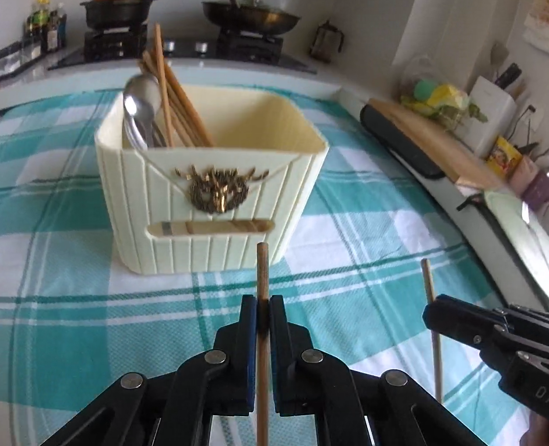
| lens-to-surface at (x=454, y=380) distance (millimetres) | 202 |
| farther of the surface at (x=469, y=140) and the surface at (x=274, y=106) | surface at (x=469, y=140) |
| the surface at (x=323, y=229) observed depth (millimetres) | 311 |
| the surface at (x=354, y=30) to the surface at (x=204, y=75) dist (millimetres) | 707 |
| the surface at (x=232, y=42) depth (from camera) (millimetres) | 682 |
